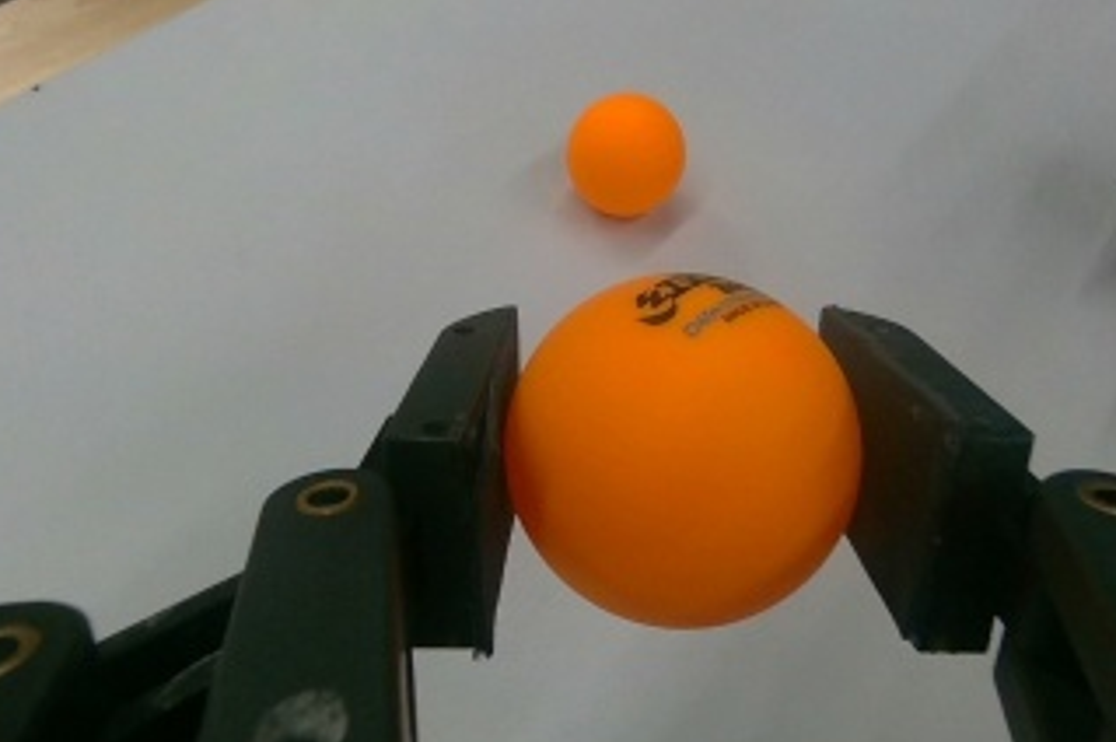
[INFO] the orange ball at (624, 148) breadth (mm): 38
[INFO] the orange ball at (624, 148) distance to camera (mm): 243
